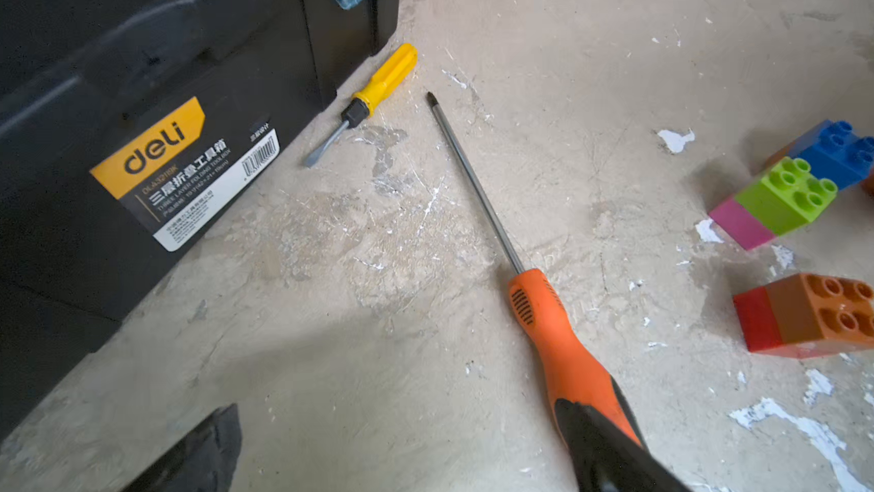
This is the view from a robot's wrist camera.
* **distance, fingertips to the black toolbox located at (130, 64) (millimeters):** 144
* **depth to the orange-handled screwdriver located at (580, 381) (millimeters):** 157
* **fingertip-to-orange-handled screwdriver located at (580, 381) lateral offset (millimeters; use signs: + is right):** 79
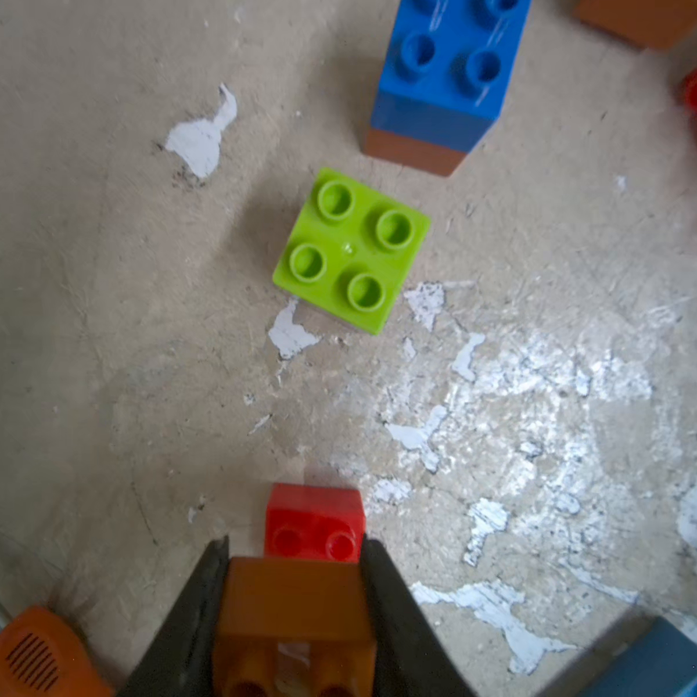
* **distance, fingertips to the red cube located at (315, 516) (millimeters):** 27
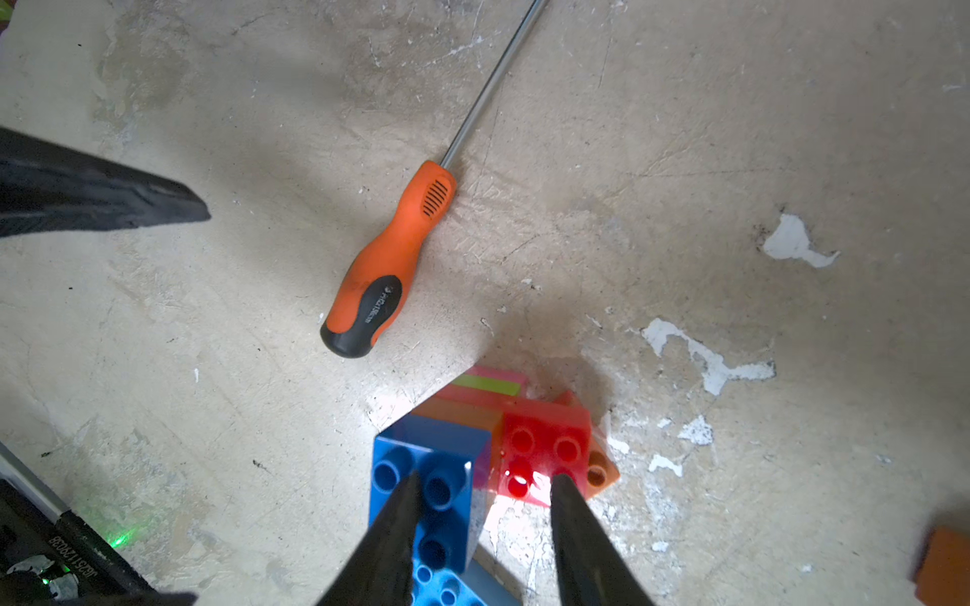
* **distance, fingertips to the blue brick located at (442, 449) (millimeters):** 17
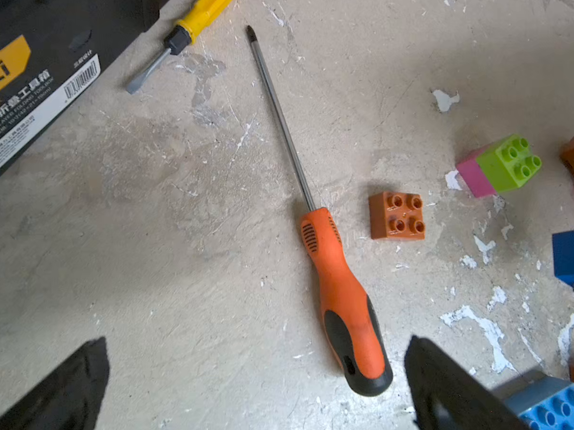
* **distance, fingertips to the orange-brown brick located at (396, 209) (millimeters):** 172
